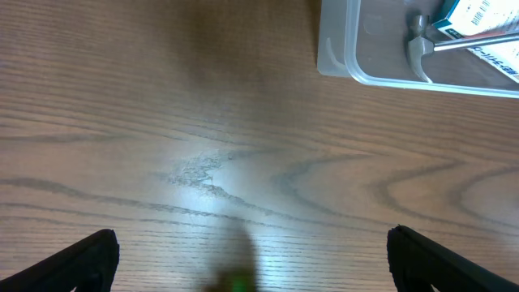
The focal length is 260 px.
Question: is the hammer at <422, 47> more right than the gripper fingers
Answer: yes

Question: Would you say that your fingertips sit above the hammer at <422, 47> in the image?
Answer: no

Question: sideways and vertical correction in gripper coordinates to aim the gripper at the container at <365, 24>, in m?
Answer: right by 0.102 m, then up by 0.066 m

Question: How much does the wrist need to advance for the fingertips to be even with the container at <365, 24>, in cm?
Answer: 21.2 cm

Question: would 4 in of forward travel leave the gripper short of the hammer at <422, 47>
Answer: yes

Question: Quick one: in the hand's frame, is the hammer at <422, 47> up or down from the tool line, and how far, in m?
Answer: up by 0.046 m

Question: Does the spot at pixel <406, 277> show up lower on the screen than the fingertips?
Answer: yes

